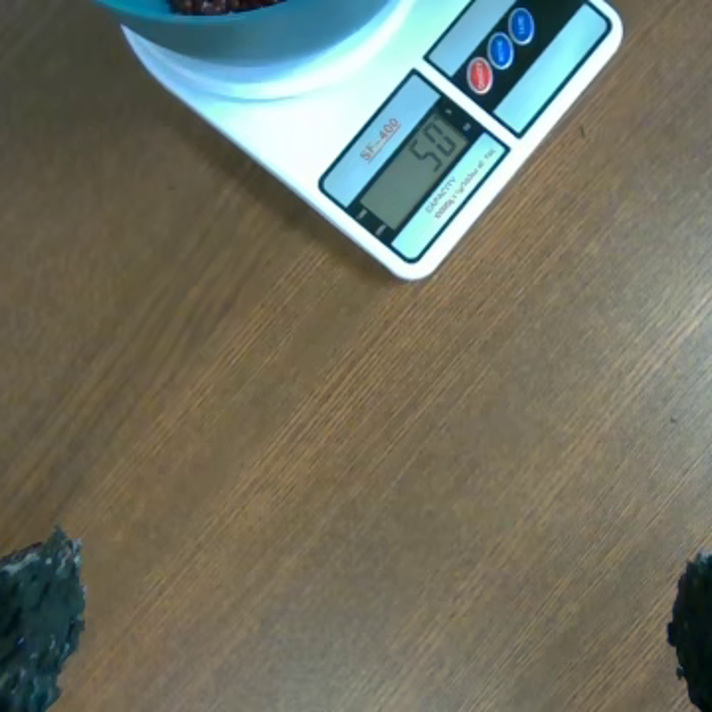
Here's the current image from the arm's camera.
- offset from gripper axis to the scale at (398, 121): 4 mm to the right, then 41 mm up
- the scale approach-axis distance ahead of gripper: 228 mm
